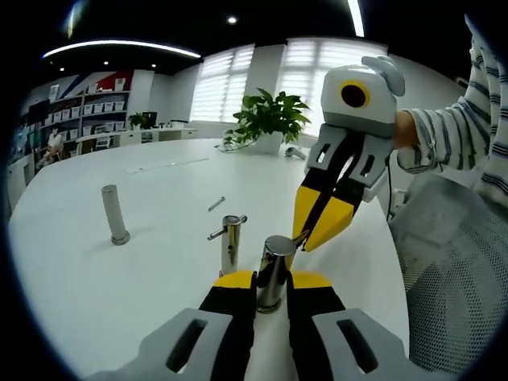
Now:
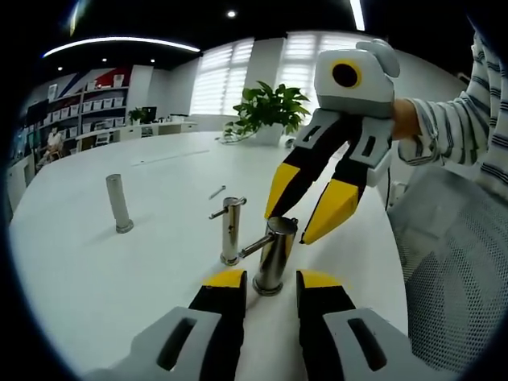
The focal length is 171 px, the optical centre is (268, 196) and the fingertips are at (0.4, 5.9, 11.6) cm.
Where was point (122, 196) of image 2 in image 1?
[118, 208]
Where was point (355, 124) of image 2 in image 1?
[359, 141]
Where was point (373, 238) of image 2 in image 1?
[374, 246]
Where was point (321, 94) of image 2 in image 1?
[328, 111]
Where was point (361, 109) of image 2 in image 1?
[366, 127]
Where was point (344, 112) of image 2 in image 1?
[350, 129]
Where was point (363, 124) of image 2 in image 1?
[365, 142]
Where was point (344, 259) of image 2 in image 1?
[344, 266]
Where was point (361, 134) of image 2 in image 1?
[361, 152]
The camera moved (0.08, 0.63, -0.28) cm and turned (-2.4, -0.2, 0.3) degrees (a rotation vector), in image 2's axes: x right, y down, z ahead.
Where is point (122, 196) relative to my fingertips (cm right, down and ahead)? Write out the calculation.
Same point in image 1: (118, 208)
Lens distortion: too large to triangulate
Depth ≈ 13.7 cm
Right of the camera ≈ -16.1 cm
Down from the camera ≈ 0.0 cm
From the fingertips = (right, down, depth) - fingertips = (-16.1, 0.0, 13.7) - (0.4, 5.9, 11.6) = (-16.5, -5.9, 2.1) cm
Between the fingers? no
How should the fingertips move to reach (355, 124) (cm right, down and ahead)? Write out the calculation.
Same point in image 1: (359, 141)
Lens distortion: too large to triangulate
Depth ≈ 14.0 cm
Right of the camera ≈ 8.5 cm
Down from the camera ≈ -7.1 cm
From the fingertips = (right, down, depth) - fingertips = (8.5, -7.1, 14.0) - (0.4, 5.9, 11.6) = (8.1, -13.0, 2.4) cm
Between the fingers? no
